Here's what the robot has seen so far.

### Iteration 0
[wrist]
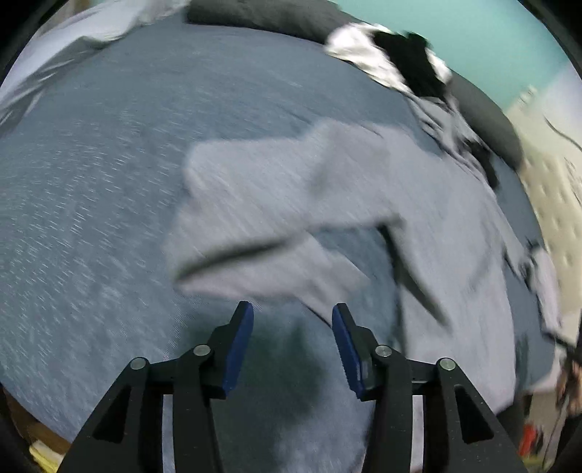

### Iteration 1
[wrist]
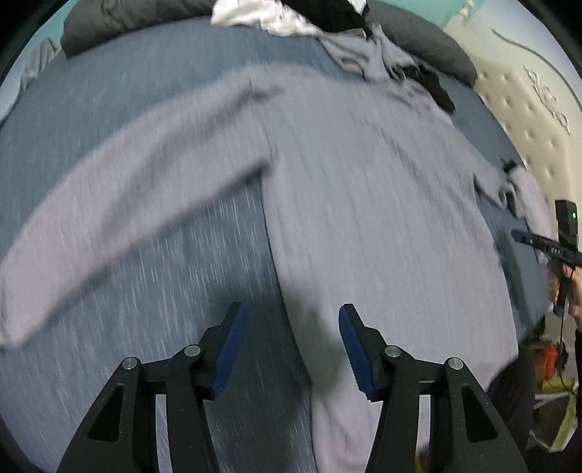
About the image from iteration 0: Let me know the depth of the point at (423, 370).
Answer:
It's about 65 mm away.
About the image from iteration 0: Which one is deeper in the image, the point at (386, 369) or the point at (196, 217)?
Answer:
That would be the point at (196, 217).
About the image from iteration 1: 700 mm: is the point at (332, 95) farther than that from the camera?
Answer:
nope
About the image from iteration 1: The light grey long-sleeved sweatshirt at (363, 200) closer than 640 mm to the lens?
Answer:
yep
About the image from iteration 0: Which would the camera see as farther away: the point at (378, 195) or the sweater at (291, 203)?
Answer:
The point at (378, 195) lies farther out.
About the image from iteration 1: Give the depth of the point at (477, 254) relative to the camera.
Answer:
That's 302 mm.
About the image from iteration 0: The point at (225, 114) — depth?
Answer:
About 268 mm from the camera.
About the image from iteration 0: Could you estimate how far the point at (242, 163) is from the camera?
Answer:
Around 196 mm.
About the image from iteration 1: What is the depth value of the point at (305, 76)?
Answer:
Its depth is about 323 mm.
